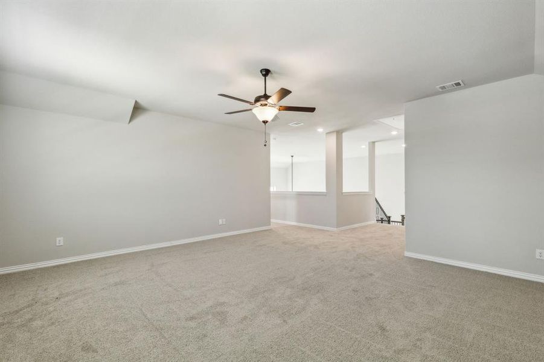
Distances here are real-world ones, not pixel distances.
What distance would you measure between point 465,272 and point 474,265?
0.93ft

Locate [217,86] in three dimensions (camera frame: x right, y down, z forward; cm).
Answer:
(-79, -135, 346)

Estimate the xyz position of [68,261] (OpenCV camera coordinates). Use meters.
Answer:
(-3.11, 1.23, 3.69)

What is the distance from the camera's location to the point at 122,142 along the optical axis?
4.26 meters

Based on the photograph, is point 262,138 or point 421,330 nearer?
point 421,330

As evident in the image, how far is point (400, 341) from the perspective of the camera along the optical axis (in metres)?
1.75

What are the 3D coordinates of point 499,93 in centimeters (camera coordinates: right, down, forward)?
(307, -118, 325)

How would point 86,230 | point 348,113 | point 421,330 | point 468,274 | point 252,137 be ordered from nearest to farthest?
point 421,330, point 468,274, point 86,230, point 348,113, point 252,137

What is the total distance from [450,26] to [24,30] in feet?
12.6

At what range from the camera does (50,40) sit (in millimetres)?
2359

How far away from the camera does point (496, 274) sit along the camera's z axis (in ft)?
10.4

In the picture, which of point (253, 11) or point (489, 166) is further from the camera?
point (489, 166)

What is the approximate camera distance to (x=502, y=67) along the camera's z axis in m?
2.88

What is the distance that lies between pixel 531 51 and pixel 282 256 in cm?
389

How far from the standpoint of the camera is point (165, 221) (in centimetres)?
469

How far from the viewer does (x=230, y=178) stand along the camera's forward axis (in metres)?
5.69

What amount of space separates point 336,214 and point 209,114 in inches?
154

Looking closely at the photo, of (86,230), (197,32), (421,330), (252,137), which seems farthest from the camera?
(252,137)

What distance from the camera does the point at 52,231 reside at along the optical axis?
3.60 metres

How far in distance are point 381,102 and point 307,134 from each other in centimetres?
278

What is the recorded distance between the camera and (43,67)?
9.41ft

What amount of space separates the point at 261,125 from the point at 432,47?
12.1 ft

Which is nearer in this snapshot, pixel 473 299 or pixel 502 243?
pixel 473 299
